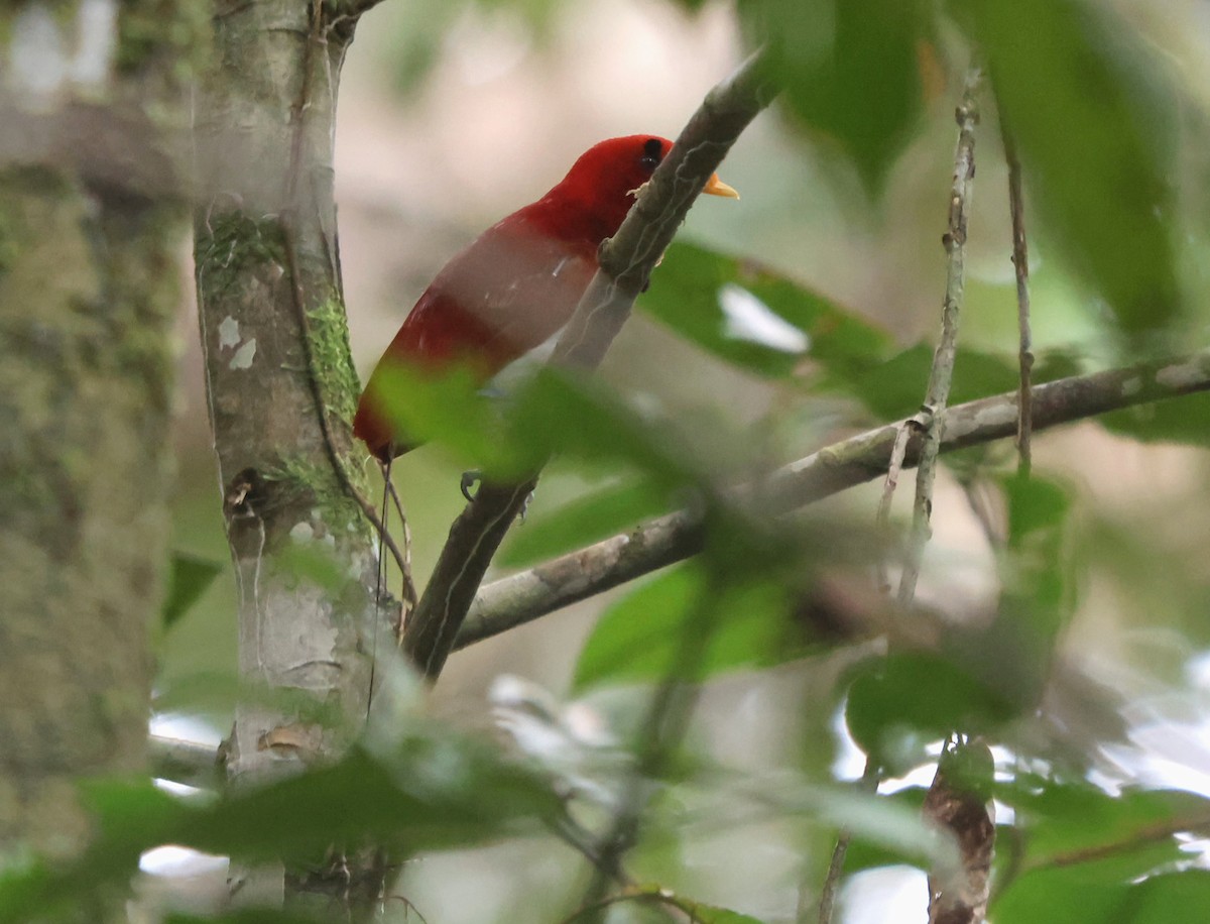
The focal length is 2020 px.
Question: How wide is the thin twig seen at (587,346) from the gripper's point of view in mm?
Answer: 19 millimeters

